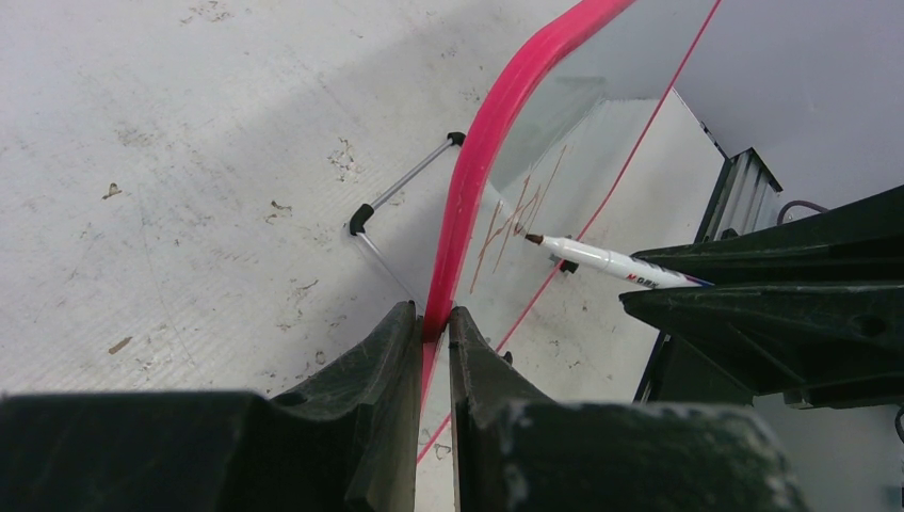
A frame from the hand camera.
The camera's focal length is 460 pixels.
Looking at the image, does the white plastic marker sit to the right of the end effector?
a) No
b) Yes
b) Yes
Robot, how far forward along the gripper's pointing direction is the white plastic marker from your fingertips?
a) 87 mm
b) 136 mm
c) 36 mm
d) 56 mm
c) 36 mm
